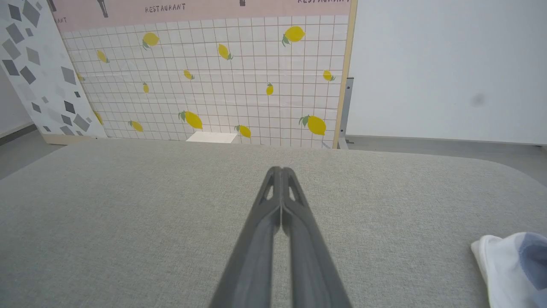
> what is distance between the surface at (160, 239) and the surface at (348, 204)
24.4 cm
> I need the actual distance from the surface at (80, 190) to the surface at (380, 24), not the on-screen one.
101.5 cm
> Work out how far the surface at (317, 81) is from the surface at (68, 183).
74.3 cm
